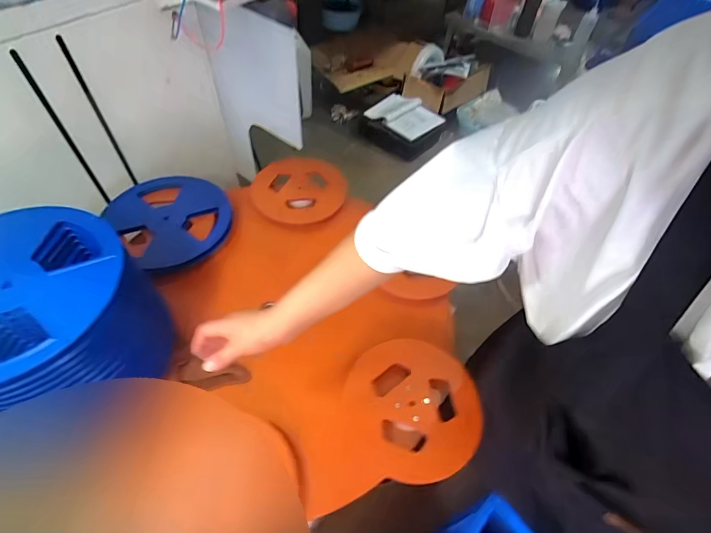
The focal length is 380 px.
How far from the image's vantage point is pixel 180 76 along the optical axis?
1.075 metres

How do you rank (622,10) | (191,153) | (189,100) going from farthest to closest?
(622,10) > (191,153) > (189,100)

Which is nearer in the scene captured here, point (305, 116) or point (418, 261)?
point (418, 261)

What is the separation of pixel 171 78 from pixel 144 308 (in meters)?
0.669

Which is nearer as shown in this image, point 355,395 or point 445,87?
point 355,395

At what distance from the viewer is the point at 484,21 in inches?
86.24

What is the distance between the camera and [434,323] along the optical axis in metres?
0.910

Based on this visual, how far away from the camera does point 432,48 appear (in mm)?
2118

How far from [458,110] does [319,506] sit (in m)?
2.008

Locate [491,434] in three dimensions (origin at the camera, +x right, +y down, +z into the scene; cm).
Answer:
(24.3, 30.0, 67.6)

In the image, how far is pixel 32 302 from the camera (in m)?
0.570

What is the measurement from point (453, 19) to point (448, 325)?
2.181 m

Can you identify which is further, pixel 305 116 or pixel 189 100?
pixel 305 116

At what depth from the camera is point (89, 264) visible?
607 millimetres

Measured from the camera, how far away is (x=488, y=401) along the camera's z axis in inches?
26.94

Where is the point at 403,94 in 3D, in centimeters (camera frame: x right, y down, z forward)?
(27.1, -96.7, 212.7)

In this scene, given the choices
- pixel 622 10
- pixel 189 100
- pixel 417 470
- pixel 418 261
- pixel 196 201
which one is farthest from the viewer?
pixel 622 10

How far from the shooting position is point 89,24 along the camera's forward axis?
3.116 feet

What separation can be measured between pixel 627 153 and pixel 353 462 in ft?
2.115

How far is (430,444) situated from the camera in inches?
28.26

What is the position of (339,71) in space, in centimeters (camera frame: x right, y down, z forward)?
(-9.6, -117.7, 228.7)

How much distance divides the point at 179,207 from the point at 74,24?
0.502 m

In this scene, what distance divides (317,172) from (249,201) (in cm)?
24.0
